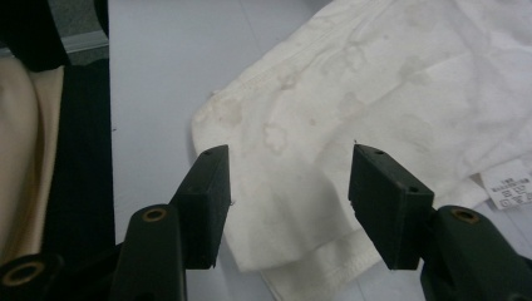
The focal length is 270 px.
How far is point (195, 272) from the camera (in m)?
0.133
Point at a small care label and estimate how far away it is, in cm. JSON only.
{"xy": [511, 191], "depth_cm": 15.2}
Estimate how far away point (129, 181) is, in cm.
15.4
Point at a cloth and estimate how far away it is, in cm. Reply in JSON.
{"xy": [388, 80], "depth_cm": 18.2}
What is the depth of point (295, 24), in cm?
21.8
